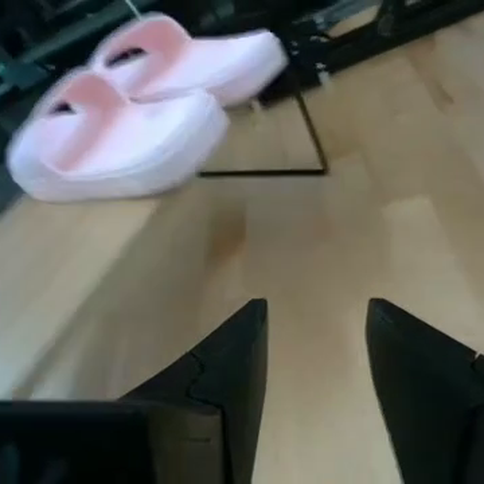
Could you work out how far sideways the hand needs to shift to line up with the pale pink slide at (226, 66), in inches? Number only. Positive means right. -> -1.9
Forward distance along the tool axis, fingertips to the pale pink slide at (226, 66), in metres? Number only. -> 0.268
